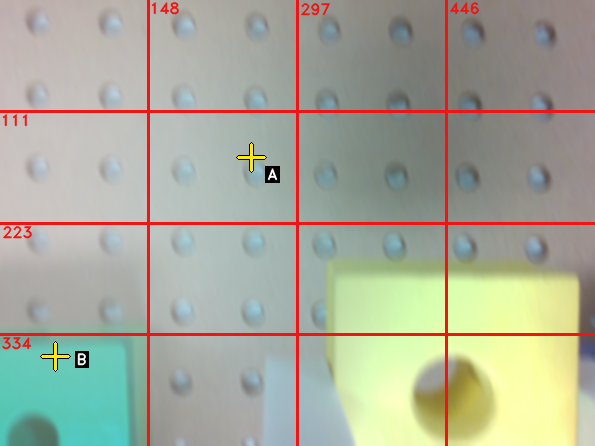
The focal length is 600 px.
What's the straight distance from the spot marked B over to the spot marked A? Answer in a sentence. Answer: It's about 90 millimeters.
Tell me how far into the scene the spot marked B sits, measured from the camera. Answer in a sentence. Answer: Its depth is about 184 millimeters.
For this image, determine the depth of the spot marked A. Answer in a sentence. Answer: I'd estimate 210 millimeters.
